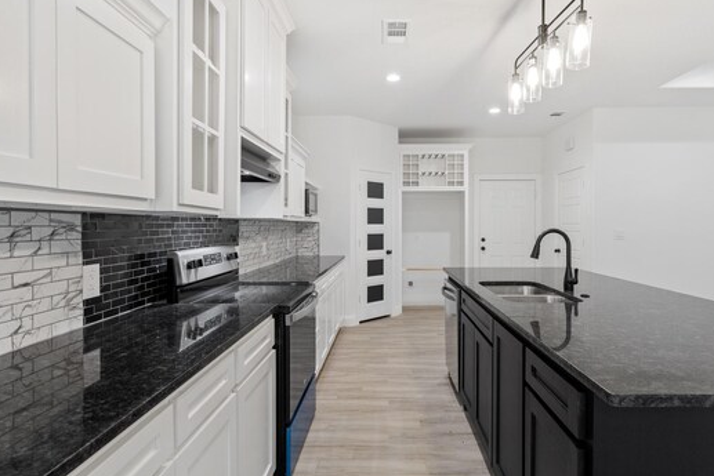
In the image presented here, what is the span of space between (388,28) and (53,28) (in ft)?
7.37

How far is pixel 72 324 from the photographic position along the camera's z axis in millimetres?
1496

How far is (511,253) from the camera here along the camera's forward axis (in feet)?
20.0

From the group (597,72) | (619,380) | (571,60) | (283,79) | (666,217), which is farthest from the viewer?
(666,217)

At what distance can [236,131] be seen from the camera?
78.6 inches

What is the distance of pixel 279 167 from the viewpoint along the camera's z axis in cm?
284

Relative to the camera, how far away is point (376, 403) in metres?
2.90

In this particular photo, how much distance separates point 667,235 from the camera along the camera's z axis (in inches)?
180

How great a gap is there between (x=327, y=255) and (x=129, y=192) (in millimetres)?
3690

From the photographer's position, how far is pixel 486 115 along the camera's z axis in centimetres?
494

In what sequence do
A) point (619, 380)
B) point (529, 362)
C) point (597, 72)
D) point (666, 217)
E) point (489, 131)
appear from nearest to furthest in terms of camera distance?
1. point (619, 380)
2. point (529, 362)
3. point (597, 72)
4. point (666, 217)
5. point (489, 131)

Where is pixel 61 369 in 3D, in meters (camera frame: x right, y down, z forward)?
(-0.81, 0.36, 1.12)

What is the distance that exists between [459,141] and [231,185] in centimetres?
496

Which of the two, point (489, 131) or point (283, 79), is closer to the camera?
point (283, 79)

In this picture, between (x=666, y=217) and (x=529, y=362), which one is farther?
(x=666, y=217)

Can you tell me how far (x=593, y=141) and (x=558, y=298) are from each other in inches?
137

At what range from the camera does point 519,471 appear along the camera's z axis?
1.49m

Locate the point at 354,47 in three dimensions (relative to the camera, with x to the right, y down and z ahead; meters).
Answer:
(-0.01, -1.54, 3.09)

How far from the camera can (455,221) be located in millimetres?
6216

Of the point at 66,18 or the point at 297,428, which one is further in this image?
the point at 297,428

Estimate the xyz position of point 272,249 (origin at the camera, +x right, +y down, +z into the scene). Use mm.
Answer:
(-831, 107, 3921)

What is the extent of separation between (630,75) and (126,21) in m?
4.15

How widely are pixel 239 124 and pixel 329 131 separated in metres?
3.27
